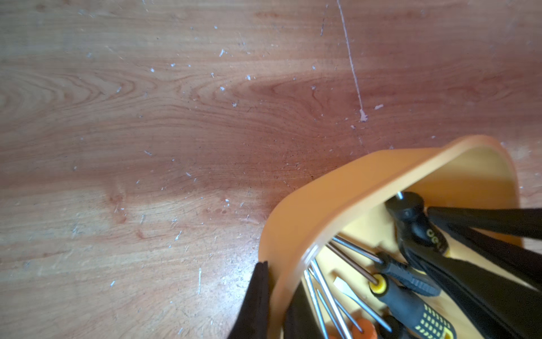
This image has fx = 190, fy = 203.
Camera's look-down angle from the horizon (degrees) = 84
